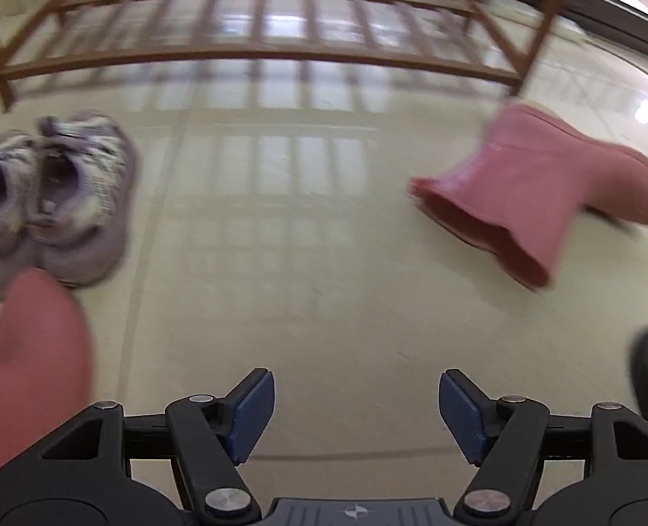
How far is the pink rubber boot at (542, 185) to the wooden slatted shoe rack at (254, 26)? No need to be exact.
0.39 metres
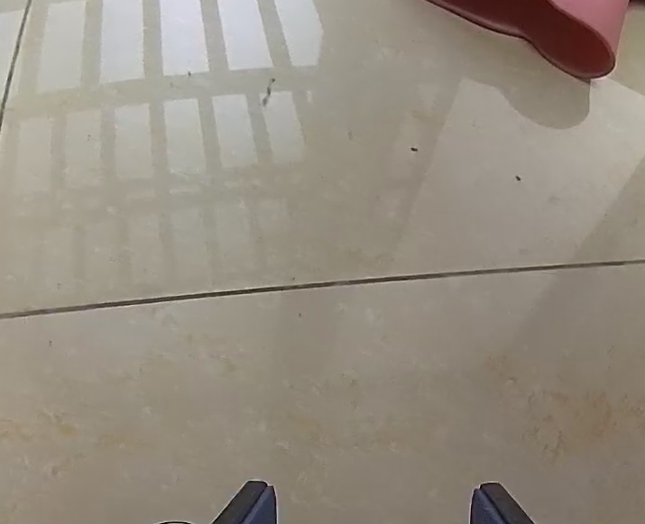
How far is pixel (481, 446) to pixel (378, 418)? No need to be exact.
0.04 metres
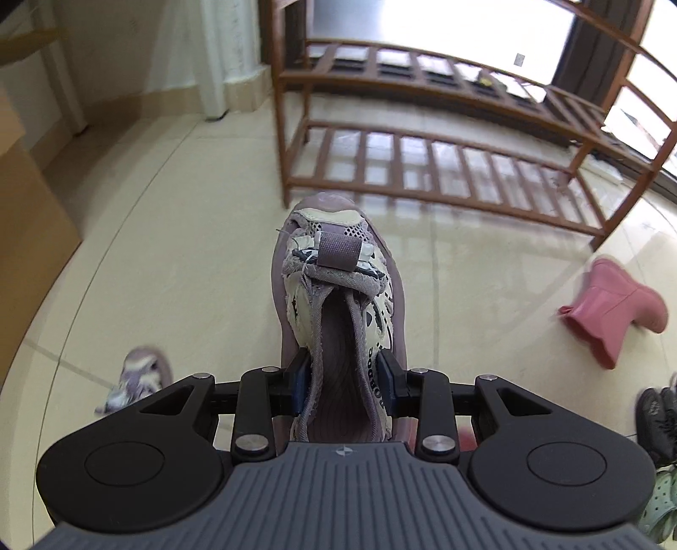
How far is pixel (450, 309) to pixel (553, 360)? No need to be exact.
0.20 metres
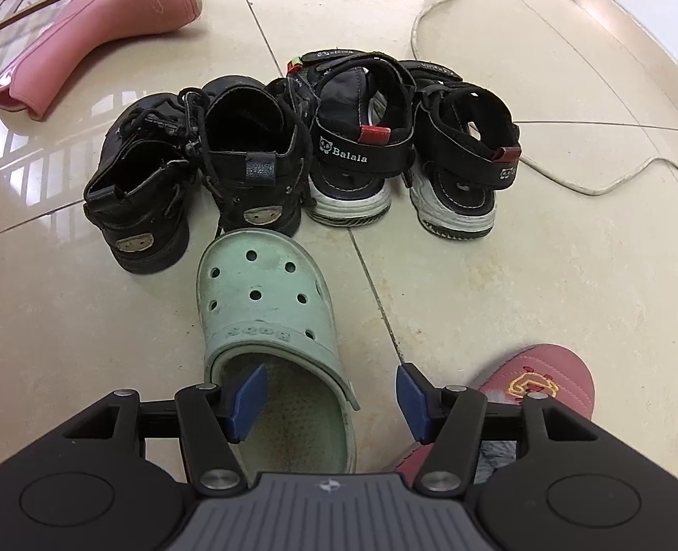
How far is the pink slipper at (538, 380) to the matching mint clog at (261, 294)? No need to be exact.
0.17 metres
